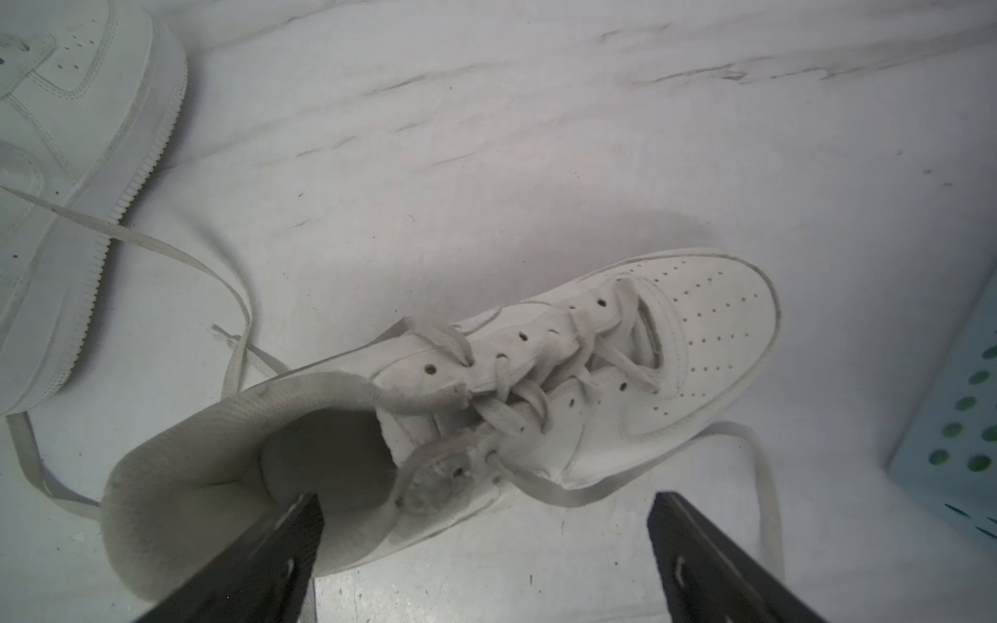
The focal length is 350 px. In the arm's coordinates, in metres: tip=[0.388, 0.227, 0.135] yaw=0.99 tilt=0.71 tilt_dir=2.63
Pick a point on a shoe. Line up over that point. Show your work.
Shoe: pixel (548, 396)
Going straight down, the gripper lands at: (498, 453)
Offset right in the picture: about 0.022 m
Offset up in the picture: about 0.029 m
Picture right, in the arm's axes = (cos(yaw), sin(yaw)) = (cos(0.99), sin(0.99)) = (0.549, 0.836)
Picture up, in the arm's axes = (-sin(yaw), cos(yaw)) = (-0.836, 0.549)
Move = offset right * picture right + offset up * picture up = 0.022 * (0.549, 0.836) + 0.029 * (-0.836, 0.549) = (-0.012, 0.034) m
New position = tip + move = (0.388, 0.227) + (-0.012, 0.034) = (0.376, 0.261) m
Length of the move = sqrt((-0.012)^2 + 0.034^2) = 0.036 m
Lined up before the move (within 0.02 m)? 0.036 >= 0.02, so no
